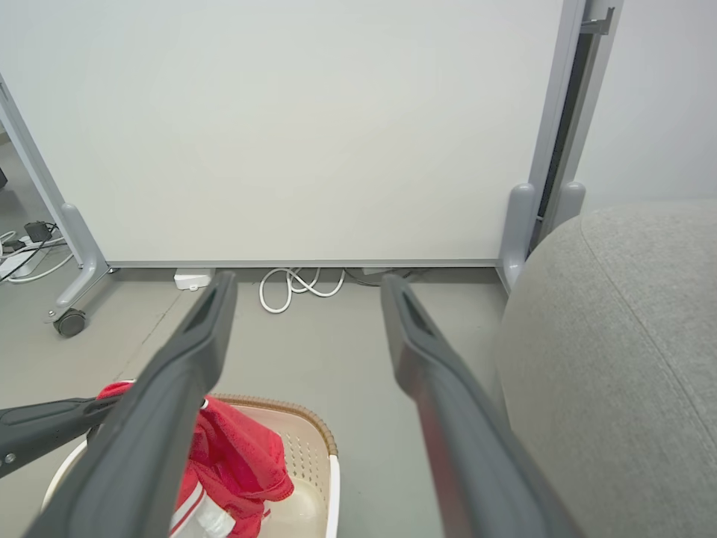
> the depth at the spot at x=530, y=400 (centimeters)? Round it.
38 centimeters.
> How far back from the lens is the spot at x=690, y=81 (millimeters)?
568 millimeters.
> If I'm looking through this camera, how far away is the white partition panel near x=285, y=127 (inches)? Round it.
25 inches.
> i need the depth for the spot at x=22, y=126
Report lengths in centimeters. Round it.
65 centimeters.
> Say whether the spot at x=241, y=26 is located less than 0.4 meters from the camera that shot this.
Nope.
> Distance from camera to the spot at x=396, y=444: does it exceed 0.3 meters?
Yep.
